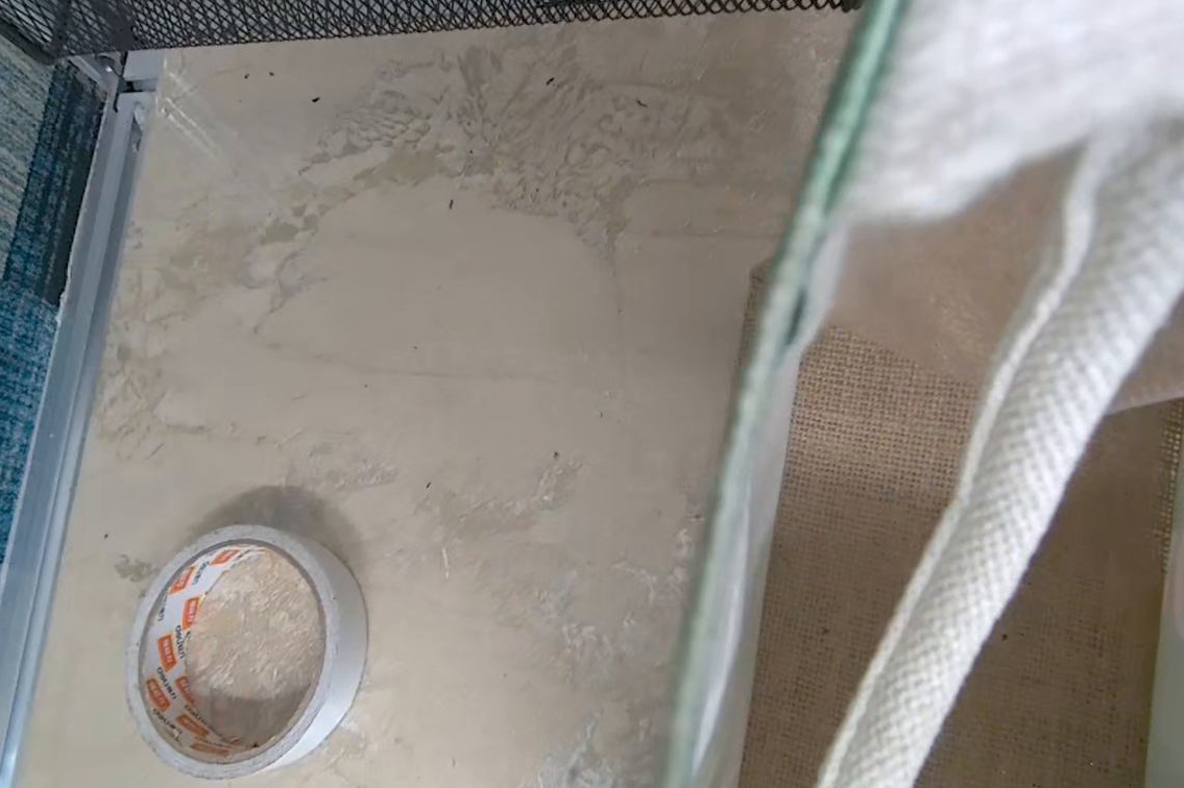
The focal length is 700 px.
What's the distance from my viewpoint to the tape roll, in m? Tell me briefly.
Answer:
Depth: 0.284 m.
will need to grip the tape roll, how wide is it
[m] Tell me briefly.
Answer:
0.099 m
